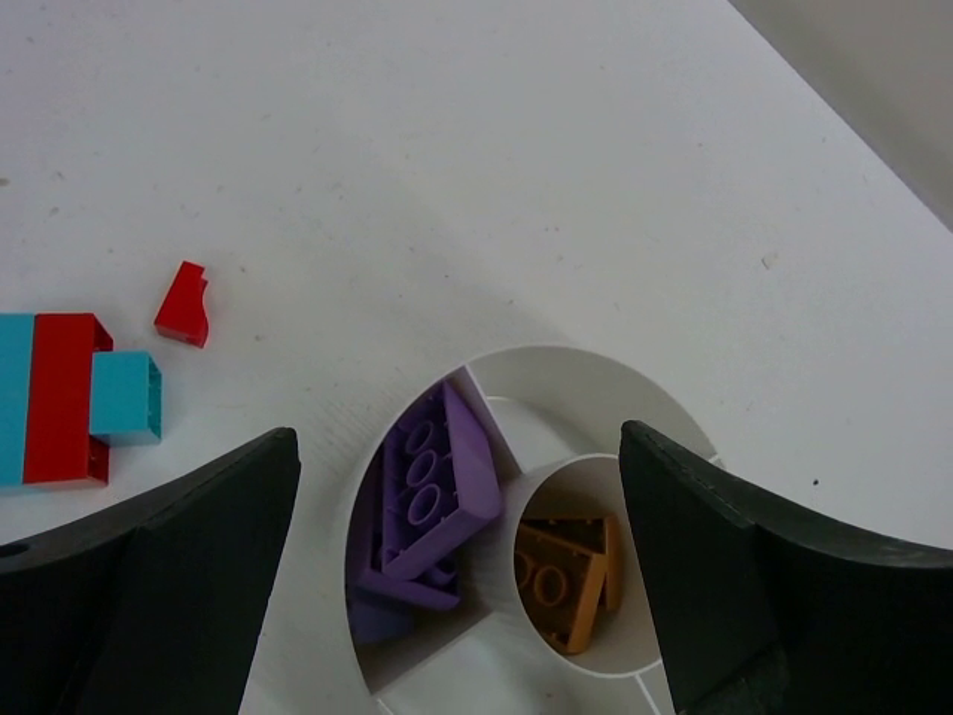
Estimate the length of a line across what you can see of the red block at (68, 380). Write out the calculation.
True span ≈ 6.2 cm
Edge pixels: (65, 480), (71, 315)
Span in the image = √((71 - 65)² + (480 - 315)²) = 165 px
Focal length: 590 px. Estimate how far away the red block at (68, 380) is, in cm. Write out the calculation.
Distance = focal length × true span / span in the image = 590 × 6.2 / 165 = 22.2 cm
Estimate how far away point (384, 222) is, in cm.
31.0
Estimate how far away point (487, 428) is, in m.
0.20
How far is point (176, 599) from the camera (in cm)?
9.0
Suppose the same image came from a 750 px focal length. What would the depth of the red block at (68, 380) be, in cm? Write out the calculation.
Distance = focal length × true span / span in the image = 750 × 6.2 / 165 = 28.2 cm
